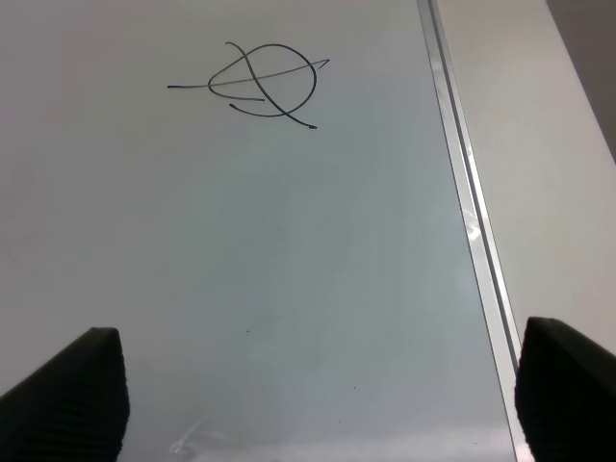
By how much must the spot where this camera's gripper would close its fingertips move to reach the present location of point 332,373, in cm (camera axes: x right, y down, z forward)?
(1.2, 5.7, 24.7)

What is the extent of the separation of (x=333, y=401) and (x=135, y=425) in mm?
122

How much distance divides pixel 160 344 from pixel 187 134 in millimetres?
193

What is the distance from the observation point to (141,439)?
352 mm

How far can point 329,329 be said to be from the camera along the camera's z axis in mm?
385

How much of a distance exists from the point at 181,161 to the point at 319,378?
22.1cm

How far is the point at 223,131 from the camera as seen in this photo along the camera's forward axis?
0.497 m

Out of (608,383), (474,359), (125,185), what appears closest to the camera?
(608,383)

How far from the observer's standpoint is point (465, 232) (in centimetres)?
42.2

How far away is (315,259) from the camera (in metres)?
0.418

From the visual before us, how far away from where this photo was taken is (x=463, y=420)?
13.59 inches

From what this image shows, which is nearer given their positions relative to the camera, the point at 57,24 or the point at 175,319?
the point at 175,319

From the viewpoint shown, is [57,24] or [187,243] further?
[57,24]

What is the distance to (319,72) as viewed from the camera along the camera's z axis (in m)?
0.533

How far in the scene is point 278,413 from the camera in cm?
35.5

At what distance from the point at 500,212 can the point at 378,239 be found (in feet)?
0.304

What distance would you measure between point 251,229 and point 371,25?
0.261 metres

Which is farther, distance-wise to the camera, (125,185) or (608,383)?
(125,185)

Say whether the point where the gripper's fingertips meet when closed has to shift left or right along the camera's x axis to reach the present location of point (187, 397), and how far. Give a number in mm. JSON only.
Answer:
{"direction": "left", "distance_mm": 79}

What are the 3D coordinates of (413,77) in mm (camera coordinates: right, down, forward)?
(96, -141, 521)

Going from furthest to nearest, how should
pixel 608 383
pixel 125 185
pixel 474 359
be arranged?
pixel 125 185 → pixel 474 359 → pixel 608 383

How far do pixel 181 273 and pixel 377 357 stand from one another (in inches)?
6.02

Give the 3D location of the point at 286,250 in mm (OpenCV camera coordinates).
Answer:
(-14, 12, 424)

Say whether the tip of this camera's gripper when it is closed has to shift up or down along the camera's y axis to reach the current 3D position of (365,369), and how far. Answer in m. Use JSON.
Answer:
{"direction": "down", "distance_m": 0.054}

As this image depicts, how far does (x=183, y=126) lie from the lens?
50.3 cm

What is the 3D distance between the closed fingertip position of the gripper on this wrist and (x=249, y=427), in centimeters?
25.0

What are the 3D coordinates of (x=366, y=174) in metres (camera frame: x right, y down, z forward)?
(0.048, -0.048, 0.460)
